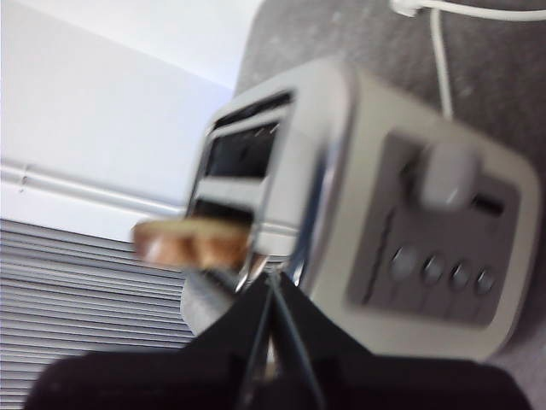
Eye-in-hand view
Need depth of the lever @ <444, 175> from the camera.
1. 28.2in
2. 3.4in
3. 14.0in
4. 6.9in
4. 6.9in
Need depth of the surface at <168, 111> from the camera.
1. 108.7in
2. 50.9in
2. 50.9in
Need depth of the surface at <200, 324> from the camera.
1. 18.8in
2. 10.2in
2. 10.2in
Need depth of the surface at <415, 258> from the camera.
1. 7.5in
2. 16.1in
1. 7.5in
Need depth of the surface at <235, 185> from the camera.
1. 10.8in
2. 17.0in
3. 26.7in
1. 10.8in
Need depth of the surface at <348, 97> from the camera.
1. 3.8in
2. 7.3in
2. 7.3in
